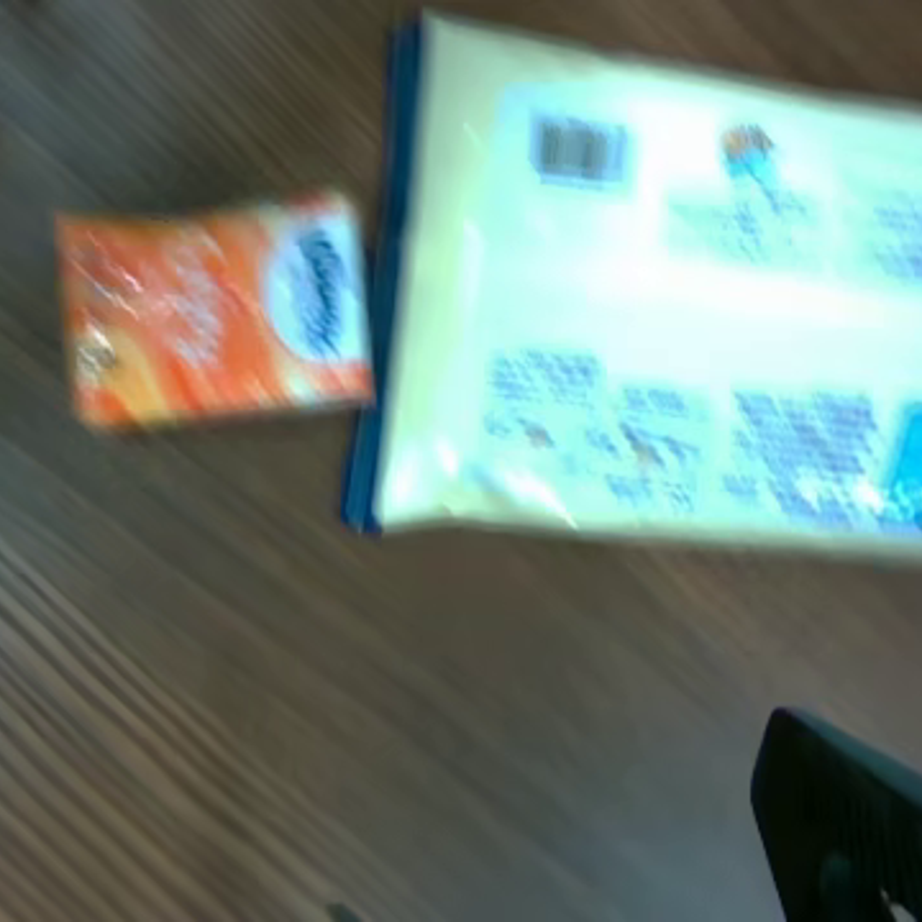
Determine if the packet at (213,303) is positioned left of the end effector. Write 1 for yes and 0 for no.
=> 1
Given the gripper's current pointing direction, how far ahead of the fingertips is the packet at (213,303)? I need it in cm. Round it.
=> about 14 centimeters
